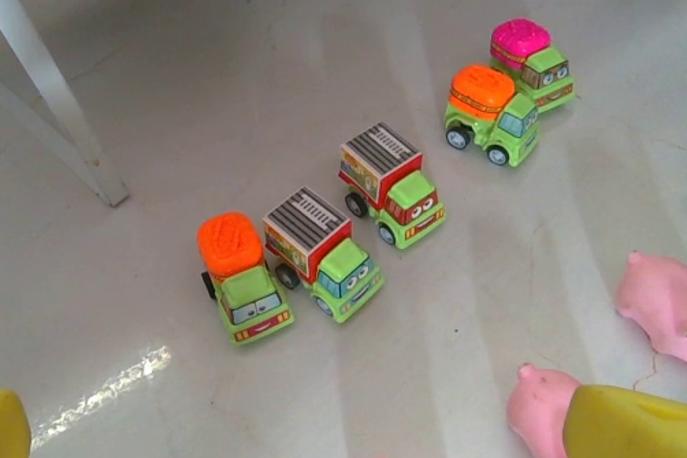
Q1. My fingers vs the orange-topped truck at 255,311: how far apart, left to right? Reply in plain English.
A1. For the orange-topped truck at 255,311: 1.5cm left.

Q2. Is the small pink plastic pig at 663,294 within a radius of 10cm around the gripper fingertips? True or false?
A2. False

Q3. How much more forward travel do the fingers need to be level with the orange-topped truck at 255,311? Reply in plain English.
A3. Around 11.4cm to go.

